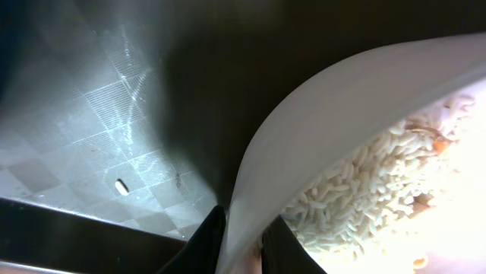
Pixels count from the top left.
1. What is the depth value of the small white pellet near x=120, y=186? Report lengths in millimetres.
90 millimetres
